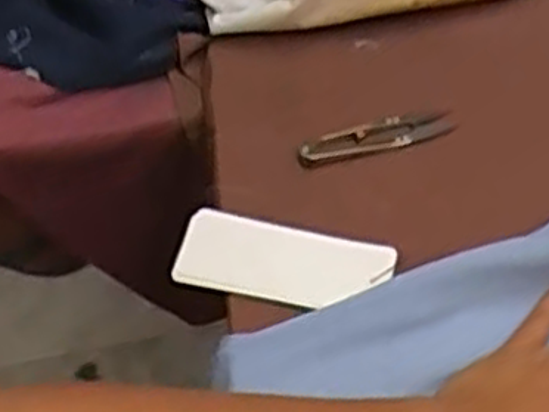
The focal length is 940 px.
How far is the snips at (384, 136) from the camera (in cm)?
59.9
